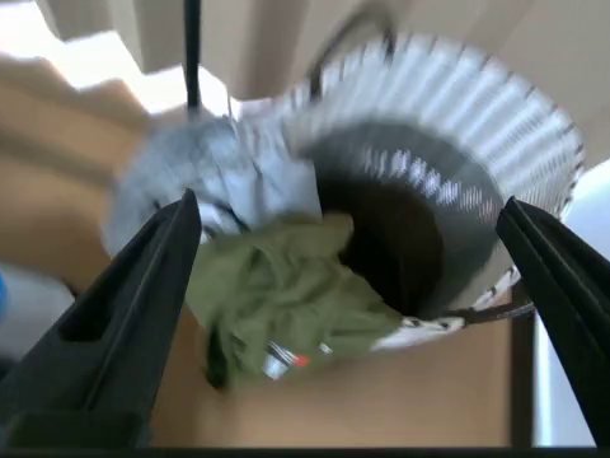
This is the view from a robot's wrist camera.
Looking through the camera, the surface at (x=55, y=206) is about thirty inches away.
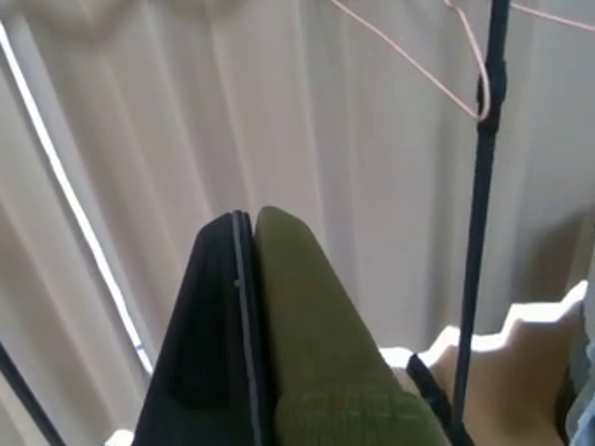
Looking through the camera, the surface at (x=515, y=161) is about forty-four inches away.
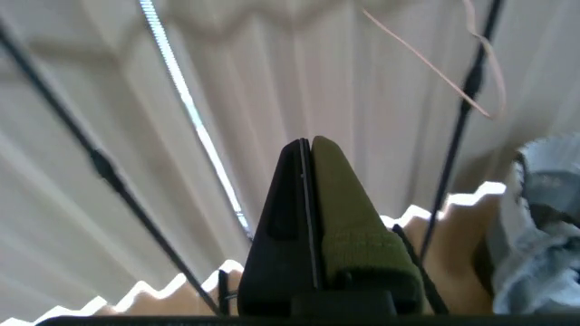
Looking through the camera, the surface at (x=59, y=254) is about thirty-six inches away.
